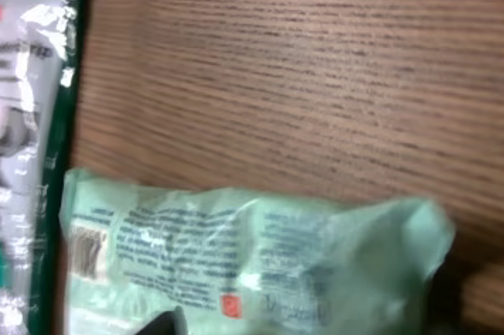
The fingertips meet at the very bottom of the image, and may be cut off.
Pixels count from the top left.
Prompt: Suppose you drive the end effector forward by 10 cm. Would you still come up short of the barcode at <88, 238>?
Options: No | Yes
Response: No

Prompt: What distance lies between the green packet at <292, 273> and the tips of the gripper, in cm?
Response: 1.3 cm

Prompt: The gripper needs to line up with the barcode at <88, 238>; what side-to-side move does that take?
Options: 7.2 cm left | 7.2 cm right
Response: 7.2 cm left

